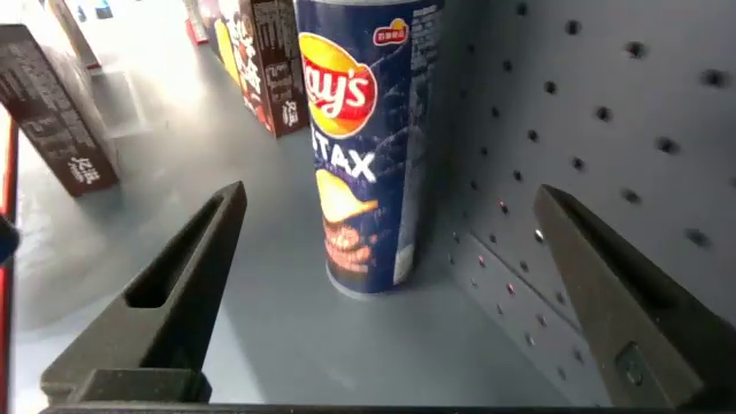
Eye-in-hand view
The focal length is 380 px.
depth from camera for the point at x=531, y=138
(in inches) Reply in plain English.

The camera is 7.8 in from the point at x=531, y=138.

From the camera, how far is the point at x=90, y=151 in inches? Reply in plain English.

Maybe 13.1 in.

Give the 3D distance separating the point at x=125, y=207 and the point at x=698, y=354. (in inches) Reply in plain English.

Somewhere around 15.9 in.

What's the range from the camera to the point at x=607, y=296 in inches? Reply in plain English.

Depth: 3.4 in.

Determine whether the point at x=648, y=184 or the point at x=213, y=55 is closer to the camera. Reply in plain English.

Looks like the point at x=648, y=184.

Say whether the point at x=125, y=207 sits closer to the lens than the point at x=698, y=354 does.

No.

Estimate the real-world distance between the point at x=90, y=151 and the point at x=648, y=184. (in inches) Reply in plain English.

Roughly 16.2 in in a straight line.

